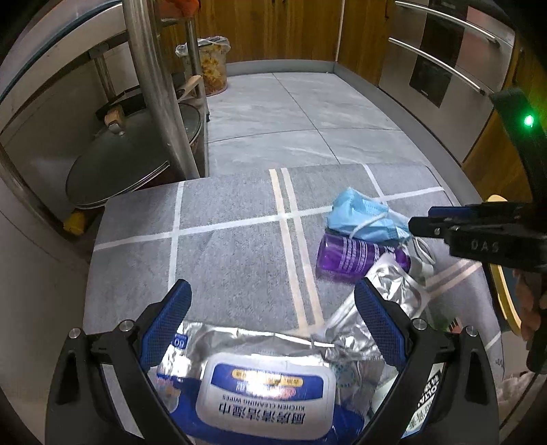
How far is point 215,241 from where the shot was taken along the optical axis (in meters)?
0.203

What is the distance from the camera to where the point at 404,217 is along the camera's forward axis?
7.72 inches

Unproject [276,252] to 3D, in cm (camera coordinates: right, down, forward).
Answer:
(0.5, 2.6, 20.0)

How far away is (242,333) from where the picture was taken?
14.0 cm

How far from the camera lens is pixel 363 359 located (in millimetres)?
129

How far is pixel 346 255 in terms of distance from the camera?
16.7 cm

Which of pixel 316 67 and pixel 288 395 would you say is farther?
pixel 316 67

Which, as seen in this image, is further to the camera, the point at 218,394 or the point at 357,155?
the point at 357,155

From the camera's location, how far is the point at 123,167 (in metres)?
0.272

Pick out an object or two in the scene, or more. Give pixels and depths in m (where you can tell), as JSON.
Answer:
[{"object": "bottle", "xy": [356, 255], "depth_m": 0.166}, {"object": "crumpled foil pouch", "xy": [386, 291]}, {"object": "mask", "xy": [362, 219], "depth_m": 0.187}, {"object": "lidded pan", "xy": [130, 161], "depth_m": 0.278}, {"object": "lined waste basket", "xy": [212, 65], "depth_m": 0.752}, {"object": "grey checked cloth", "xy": [226, 246], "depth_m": 0.201}]

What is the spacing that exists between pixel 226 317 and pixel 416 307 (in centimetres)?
16.8

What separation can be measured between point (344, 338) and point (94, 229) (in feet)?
1.167

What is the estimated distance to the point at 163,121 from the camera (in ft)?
0.660

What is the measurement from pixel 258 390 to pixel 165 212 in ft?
0.663

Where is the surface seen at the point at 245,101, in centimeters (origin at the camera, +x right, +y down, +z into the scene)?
(-11.5, -56.2, 83.7)

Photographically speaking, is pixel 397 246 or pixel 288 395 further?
pixel 397 246

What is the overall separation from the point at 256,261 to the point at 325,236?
0.068 m

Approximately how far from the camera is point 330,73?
1.132 m
